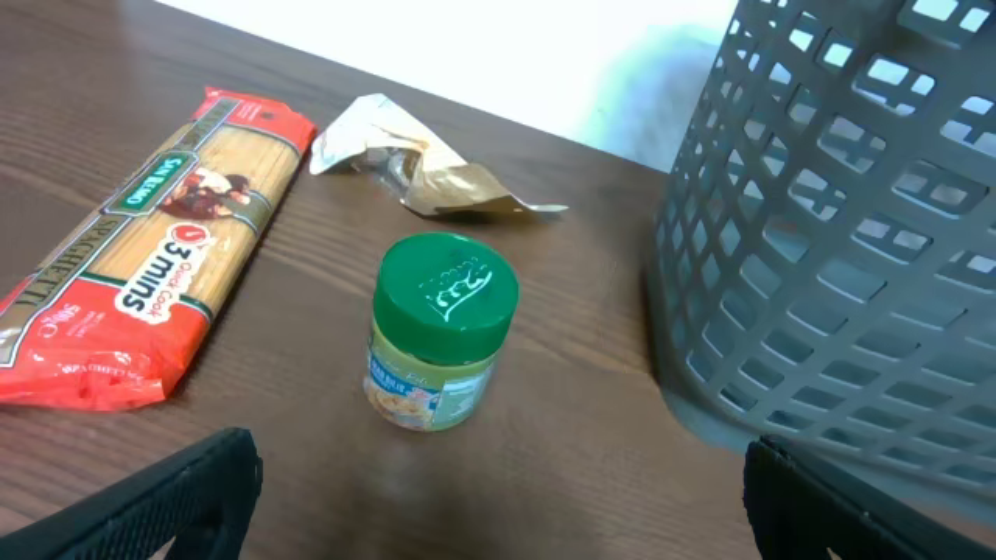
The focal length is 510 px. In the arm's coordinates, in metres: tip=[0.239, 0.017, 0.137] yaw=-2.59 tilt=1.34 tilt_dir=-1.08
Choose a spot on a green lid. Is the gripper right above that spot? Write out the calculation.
Green lid: at (444, 327)
Spot straight below the gripper: below the picture
Gap right in the picture ≈ -0.007 m
Gap up in the picture ≈ 0.097 m
Picture right, in the arm's axes = (cos(yaw), sin(yaw)) = (cos(-2.59), sin(-2.59)) = (-0.852, -0.524)
Picture up, in the arm's axes = (-sin(yaw), cos(yaw)) = (0.524, -0.852)
Move = gap right × picture right + gap up × picture up = -0.007 × (-0.852, -0.524) + 0.097 × (0.524, -0.852) = (0.057, -0.079) m
Target = tip + move = (0.239, 0.017) + (0.057, -0.079) = (0.296, -0.062) m
Distance to move = √(0.057² + (-0.079)²) = 0.097 m
Lined up (within 0.02 m)? 0.097 ≥ 0.02, so no
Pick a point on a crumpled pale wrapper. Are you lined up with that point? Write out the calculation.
Crumpled pale wrapper: at (411, 154)
Spot straight below the gripper: below the picture
Gap right in the picture ≈ -0.046 m
Gap up in the picture ≈ 0.324 m
Picture right, in the arm's axes = (cos(yaw), sin(yaw)) = (cos(-2.59), sin(-2.59)) = (-0.852, -0.524)
Picture up, in the arm's axes = (-sin(yaw), cos(yaw)) = (0.524, -0.852)
Move = gap right × picture right + gap up × picture up = -0.046 × (-0.852, -0.524) + 0.324 × (0.524, -0.852) = (0.209, -0.252) m
Target = tip + move = (0.239, 0.017) + (0.209, -0.252) = (0.448, -0.235) m
Distance to move = √(0.209² + (-0.252)²) = 0.327 m
Lined up (within 0.02 m)? 0.327 ≥ 0.02, so no
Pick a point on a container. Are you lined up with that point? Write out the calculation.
Container: at (841, 234)
Spot straight below the gripper: below the picture
Gap right in the picture ≈ 0.138 m
Gap up in the picture ≈ 0.116 m
Picture right, in the arm's axes = (cos(yaw), sin(yaw)) = (cos(-2.59), sin(-2.59)) = (-0.852, -0.524)
Picture up, in the arm's axes = (-sin(yaw), cos(yaw)) = (0.524, -0.852)
Move = gap right × picture right + gap up × picture up = 0.138 × (-0.852, -0.524) + 0.116 × (0.524, -0.852) = (-0.057, -0.171) m
Target = tip + move = (0.239, 0.017) + (-0.057, -0.171) = (0.182, -0.154) m
Distance to move = √((-0.057)² + (-0.171)²) = 0.180 m
Lined up (within 0.02 m)? 0.180 ≥ 0.02, so no
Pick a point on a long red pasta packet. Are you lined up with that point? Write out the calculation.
Long red pasta packet: at (150, 263)
Spot straight below the gripper: below the picture
Gap right in the picture ≈ -0.158 m
Gap up in the picture ≈ 0.155 m
Picture right, in the arm's axes = (cos(yaw), sin(yaw)) = (cos(-2.59), sin(-2.59)) = (-0.852, -0.524)
Picture up, in the arm's axes = (-sin(yaw), cos(yaw)) = (0.524, -0.852)
Move = gap right × picture right + gap up × picture up = -0.158 × (-0.852, -0.524) + 0.155 × (0.524, -0.852) = (0.216, -0.049) m
Target = tip + move = (0.239, 0.017) + (0.216, -0.049) = (0.455, -0.032) m
Distance to move = √(0.216² + (-0.049)²) = 0.221 m
Lined up (within 0.02 m)? 0.221 ≥ 0.02, so no
